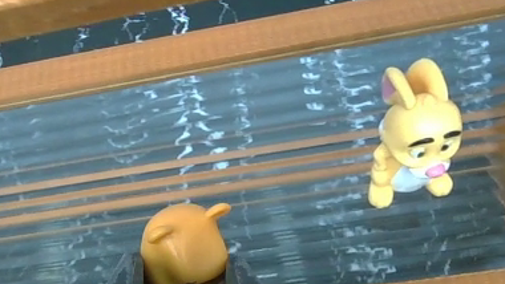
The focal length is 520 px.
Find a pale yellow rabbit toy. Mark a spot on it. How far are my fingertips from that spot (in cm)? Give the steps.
Where the fingertips would meet: at (186, 268), depth ≈ 14.9 cm
Pale yellow rabbit toy: at (421, 122), depth ≈ 15.8 cm
Ahead = object depth - fingertip depth = 15.8 - 14.9 = 0.9 cm
Right of the fingertips ≈ 7.2 cm
Down from the fingertips ≈ -4.3 cm
Distance = sqrt(ahead^2 + right^2 + down^2) = sqrt(0.9^2 + 7.2^2 + (-4.3)^2) = 8.4 cm
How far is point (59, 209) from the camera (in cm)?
39.1
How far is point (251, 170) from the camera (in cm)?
37.5
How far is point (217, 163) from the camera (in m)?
0.382
